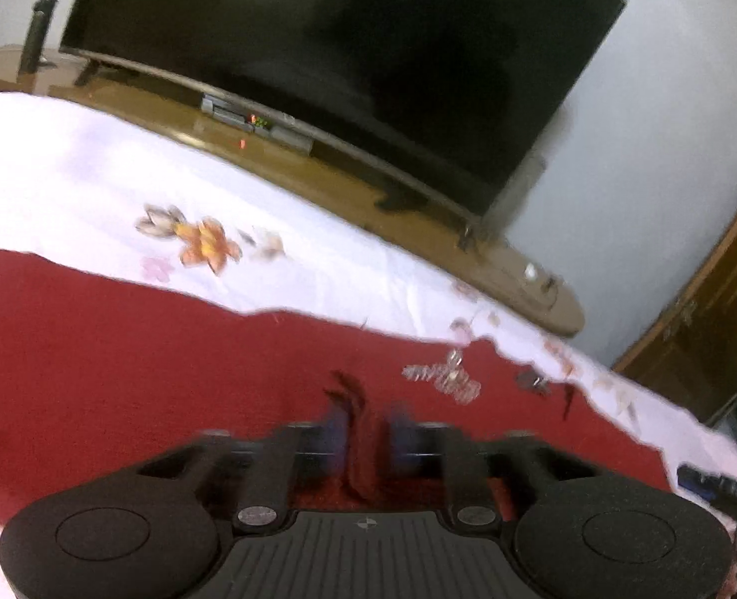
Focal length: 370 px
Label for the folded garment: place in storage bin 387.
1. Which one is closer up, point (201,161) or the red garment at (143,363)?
the red garment at (143,363)
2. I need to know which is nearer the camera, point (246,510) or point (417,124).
point (246,510)
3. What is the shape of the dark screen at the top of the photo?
Flat and rectangular
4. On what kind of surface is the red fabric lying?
It is lying on a white surface covering with a floral pattern.
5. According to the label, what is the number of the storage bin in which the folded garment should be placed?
The folded garment should be placed in storage bin 387.
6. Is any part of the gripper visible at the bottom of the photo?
Yes, part of the gripper is visible along the bottom edge.
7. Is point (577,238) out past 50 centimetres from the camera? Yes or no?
yes
